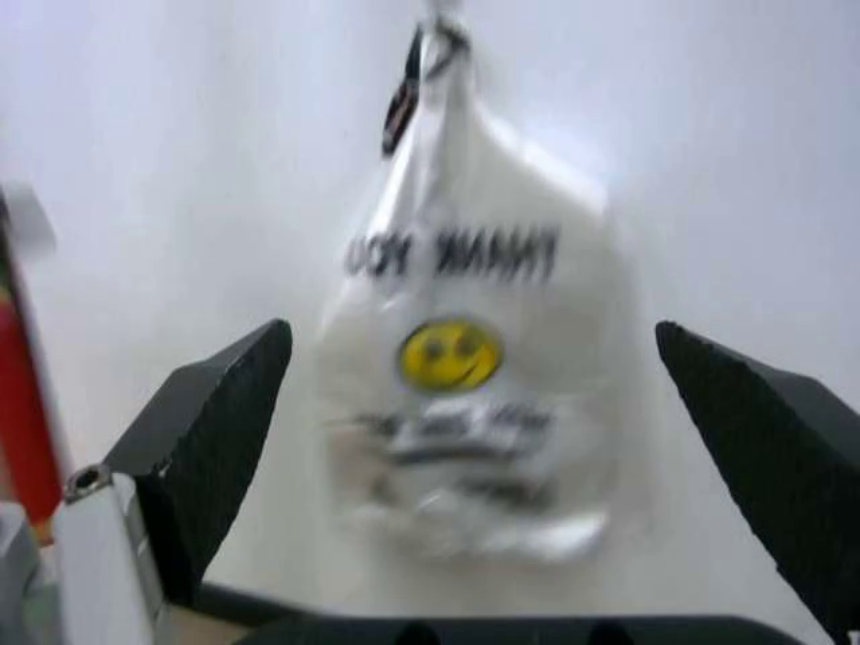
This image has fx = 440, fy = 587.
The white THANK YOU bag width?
281 mm

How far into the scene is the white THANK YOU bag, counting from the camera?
479 mm

